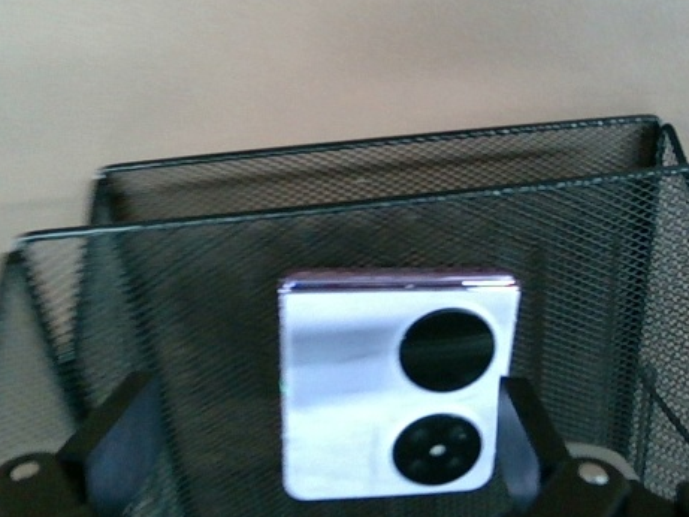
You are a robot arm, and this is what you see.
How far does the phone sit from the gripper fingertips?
About 0.025m.
